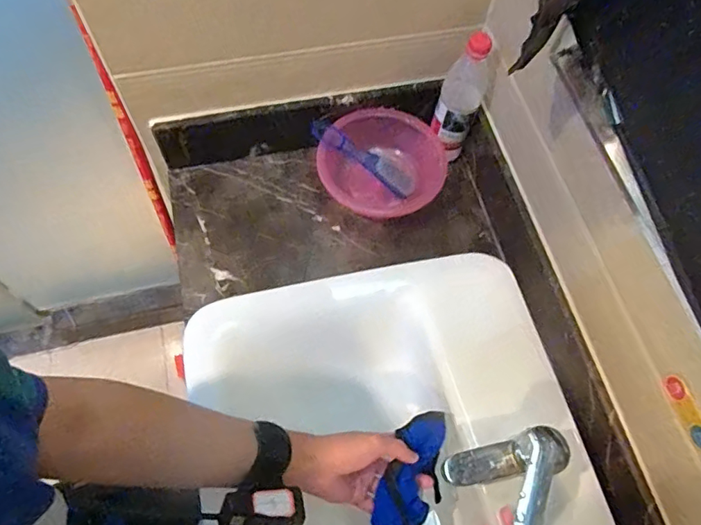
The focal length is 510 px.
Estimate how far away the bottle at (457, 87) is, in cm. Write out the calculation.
Edge pixels: (490, 34), (444, 149)
Actual span ≈ 18.7 cm
Span in the image = √((490 - 444)² + (149 - 34)²) = 124 px
Depth = focal length · actual span / span in the image = 510 · 18.7 / 124 = 76.9 cm
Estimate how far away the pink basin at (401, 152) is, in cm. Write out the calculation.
Edge pixels: (316, 163), (447, 163)
Actual span ≈ 21.2 cm
Span in the image = 447 - 316 = 131 px
Depth = focal length · actual span / span in the image = 510 · 21.2 / 131 = 82.5 cm
